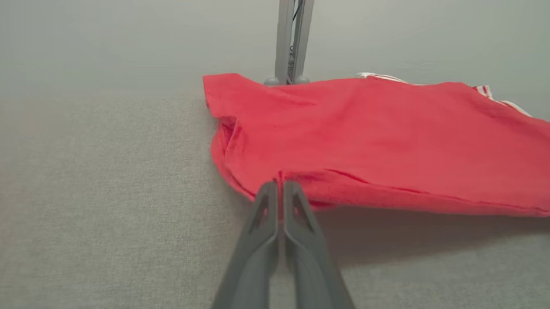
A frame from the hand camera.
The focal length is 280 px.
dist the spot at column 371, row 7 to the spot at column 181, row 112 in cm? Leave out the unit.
50.0
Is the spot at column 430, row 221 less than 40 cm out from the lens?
yes
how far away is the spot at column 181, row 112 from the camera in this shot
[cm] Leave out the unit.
33.8
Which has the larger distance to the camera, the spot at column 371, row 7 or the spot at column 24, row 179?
spot at column 371, row 7
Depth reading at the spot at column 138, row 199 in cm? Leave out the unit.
23.1
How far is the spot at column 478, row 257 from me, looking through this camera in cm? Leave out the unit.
20.6
